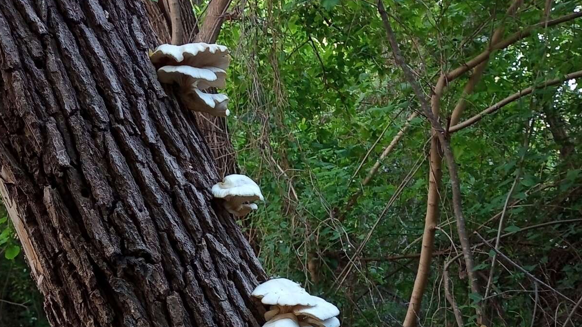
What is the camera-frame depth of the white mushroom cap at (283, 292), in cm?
126.4
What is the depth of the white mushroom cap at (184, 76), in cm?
131.8
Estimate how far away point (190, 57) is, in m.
1.333
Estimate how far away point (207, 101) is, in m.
1.364
